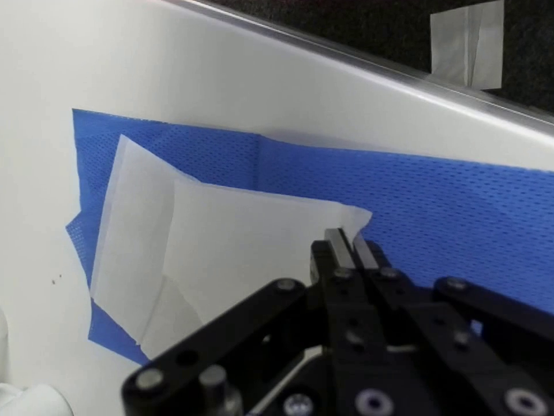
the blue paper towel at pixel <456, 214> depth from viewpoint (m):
0.228
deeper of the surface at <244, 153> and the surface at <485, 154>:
surface at <244, 153>
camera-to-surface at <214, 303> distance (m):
0.323
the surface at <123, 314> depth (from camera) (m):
0.385
